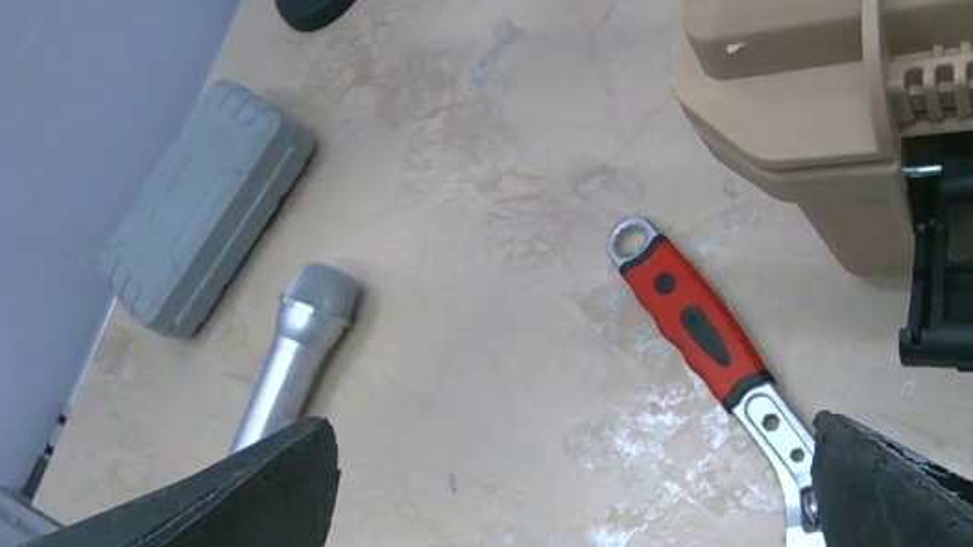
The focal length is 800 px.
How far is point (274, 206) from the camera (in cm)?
63.8
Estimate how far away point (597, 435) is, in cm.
44.9
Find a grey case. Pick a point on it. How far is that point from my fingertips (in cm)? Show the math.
Where the fingertips would meet: pixel (565, 478), depth: about 14.8 cm
Grey case: pixel (205, 204), depth: about 62.2 cm
Forward = object depth - fingertip depth = 62.2 - 14.8 = 47.4 cm
Right of the fingertips: about -28.7 cm
Down from the fingertips: about -12.9 cm
Straight-line distance = sqrt(forward^2 + right^2 + down^2) = sqrt(47.4^2 + (-28.7)^2 + (-12.9)^2) = 56.9 cm
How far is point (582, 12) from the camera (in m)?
0.553
